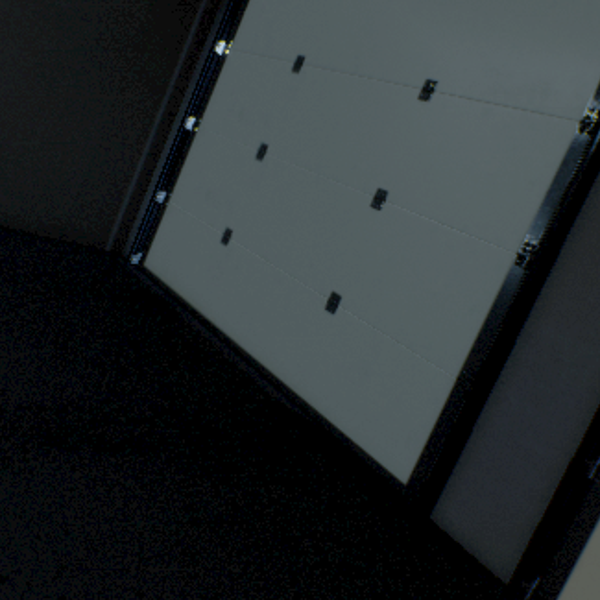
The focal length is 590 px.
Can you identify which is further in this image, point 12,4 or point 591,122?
point 12,4

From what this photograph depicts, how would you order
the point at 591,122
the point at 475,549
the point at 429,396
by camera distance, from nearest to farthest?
1. the point at 591,122
2. the point at 475,549
3. the point at 429,396

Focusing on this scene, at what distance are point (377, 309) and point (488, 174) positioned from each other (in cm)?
72

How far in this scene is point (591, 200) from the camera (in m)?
2.07

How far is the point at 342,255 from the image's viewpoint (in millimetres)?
2749

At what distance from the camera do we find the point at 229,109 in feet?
11.5

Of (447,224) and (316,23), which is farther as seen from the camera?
(316,23)

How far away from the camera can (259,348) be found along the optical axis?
9.93ft

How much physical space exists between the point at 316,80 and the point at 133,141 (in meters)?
1.43

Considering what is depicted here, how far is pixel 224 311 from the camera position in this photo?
10.7 ft

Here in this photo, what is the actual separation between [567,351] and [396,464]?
79cm

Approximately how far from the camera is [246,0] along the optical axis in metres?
3.55

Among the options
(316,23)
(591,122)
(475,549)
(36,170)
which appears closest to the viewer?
(591,122)

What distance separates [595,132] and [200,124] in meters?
2.41

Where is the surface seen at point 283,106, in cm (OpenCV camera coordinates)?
(-9, -108, 317)

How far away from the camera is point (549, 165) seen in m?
2.16

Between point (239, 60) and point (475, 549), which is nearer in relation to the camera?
point (475, 549)

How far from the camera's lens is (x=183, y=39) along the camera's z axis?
3.72m

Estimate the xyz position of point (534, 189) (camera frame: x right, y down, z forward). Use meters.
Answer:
(0.86, -0.42, 2.19)

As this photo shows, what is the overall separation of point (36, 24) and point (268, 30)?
1.32 metres

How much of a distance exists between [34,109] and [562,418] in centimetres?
313

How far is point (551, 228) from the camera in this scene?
2.07 m

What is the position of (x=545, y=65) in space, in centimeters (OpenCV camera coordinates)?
(93, -90, 222)
